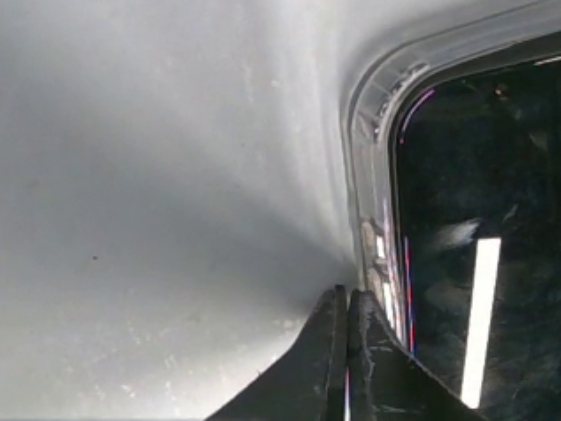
**Question:** Work out how far point <485, 41> is from the camera's viewpoint.
**Answer:** About 12.0 cm.

**Question:** What depth does the camera see point <462, 114> at?
**Answer:** About 11.8 cm.

**Question:** How far away from the viewer does point <48, 225> sit?
**Answer:** About 11.3 cm.

**Question:** Could you check which is nearer to the camera, point <142, 344> or point <69, 89>?
**Answer:** Point <69, 89>.

**Question:** For this image, is point <161, 255> less than 6 cm away from the camera? (yes/no)
**Answer:** No.

**Question:** What's the distance from my viewpoint to point <333, 91>?
**Answer:** About 12.1 cm.

